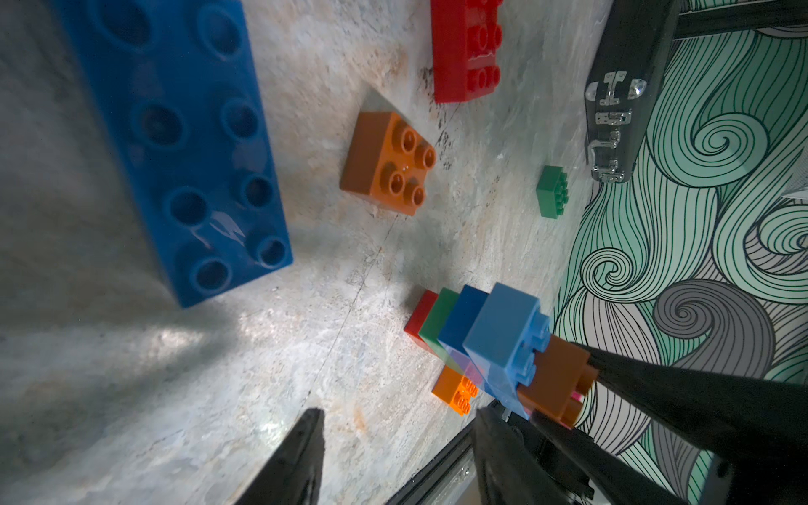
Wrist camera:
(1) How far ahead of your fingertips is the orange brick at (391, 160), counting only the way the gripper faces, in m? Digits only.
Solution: 0.058
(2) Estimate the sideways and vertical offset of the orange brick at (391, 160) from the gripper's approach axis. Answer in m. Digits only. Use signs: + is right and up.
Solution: [-0.003, 0.069]
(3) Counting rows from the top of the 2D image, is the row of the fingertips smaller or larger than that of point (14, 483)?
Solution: smaller
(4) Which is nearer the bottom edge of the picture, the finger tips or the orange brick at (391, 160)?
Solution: the finger tips
